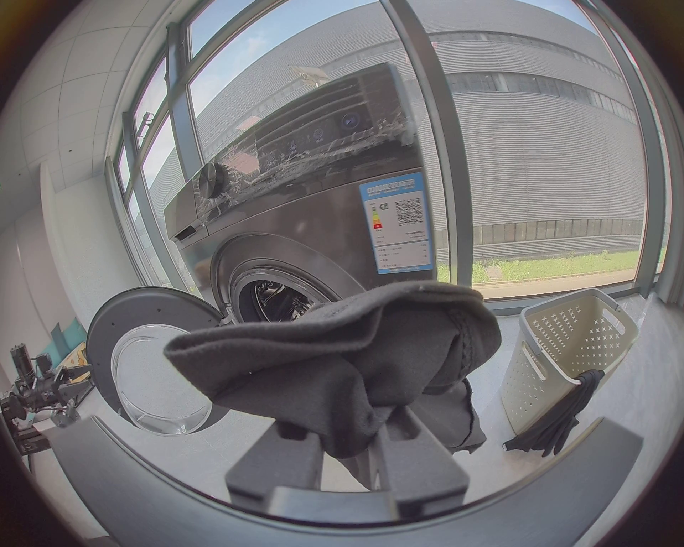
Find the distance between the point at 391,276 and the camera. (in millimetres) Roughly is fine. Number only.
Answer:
221
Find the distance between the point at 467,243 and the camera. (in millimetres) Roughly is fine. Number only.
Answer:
601
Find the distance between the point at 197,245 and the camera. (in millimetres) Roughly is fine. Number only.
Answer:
341
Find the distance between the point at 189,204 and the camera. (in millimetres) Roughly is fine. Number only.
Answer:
287
